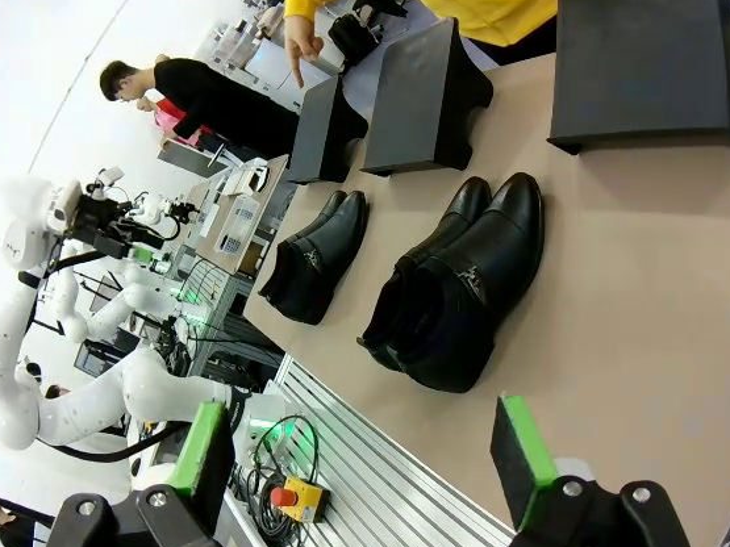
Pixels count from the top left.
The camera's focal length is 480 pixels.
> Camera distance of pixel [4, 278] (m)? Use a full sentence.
Pixel [4, 278] appears at a camera distance of 4.25m.
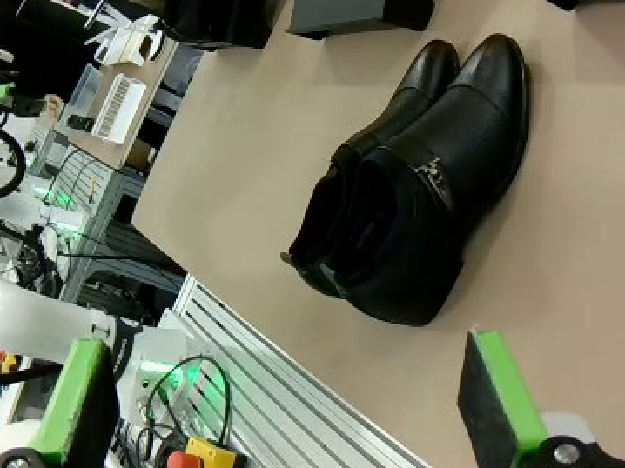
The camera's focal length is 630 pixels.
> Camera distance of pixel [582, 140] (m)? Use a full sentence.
Pixel [582, 140] appears at a camera distance of 0.47m.
